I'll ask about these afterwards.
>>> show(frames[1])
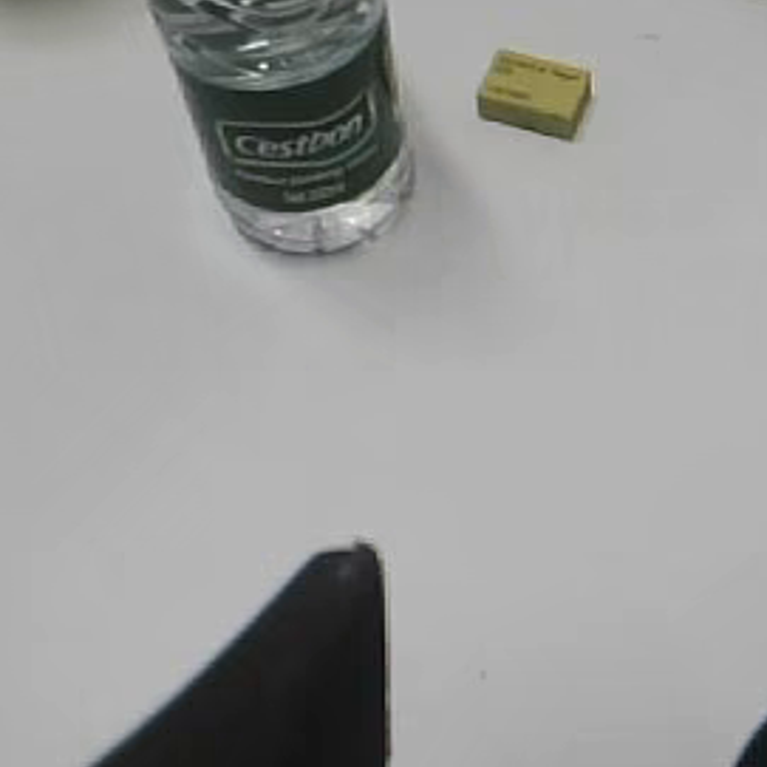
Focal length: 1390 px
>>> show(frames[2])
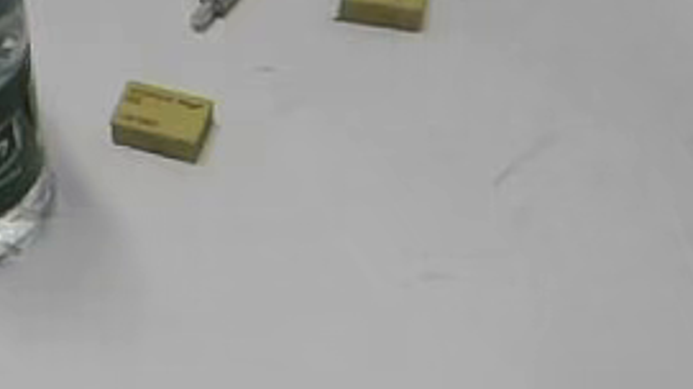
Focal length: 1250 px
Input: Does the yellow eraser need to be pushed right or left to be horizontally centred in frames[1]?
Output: left
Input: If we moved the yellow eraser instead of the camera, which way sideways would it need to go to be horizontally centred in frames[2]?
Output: right
